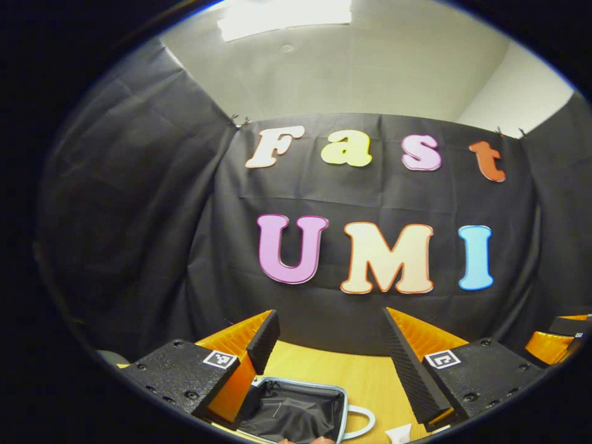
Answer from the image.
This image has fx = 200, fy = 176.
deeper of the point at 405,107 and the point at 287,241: the point at 405,107
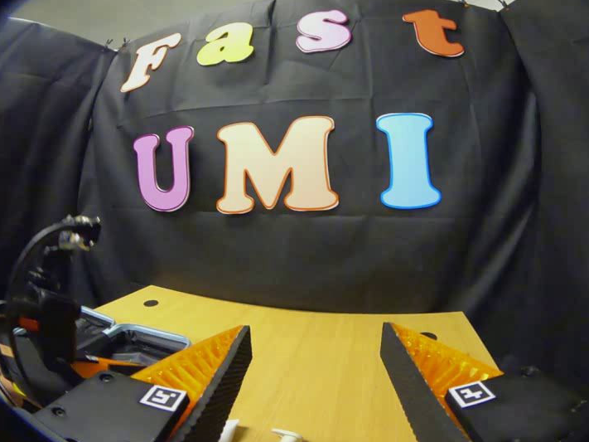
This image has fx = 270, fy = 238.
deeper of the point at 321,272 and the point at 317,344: the point at 321,272
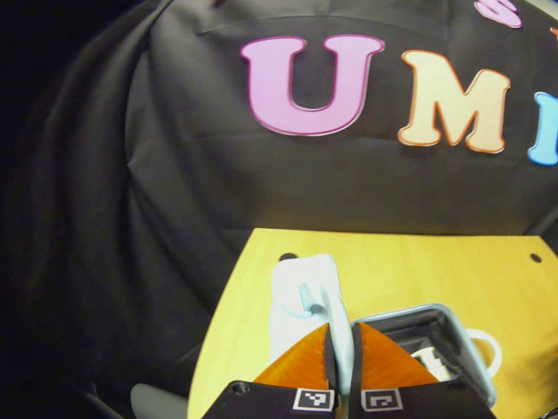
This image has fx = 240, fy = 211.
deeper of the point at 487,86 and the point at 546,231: the point at 546,231
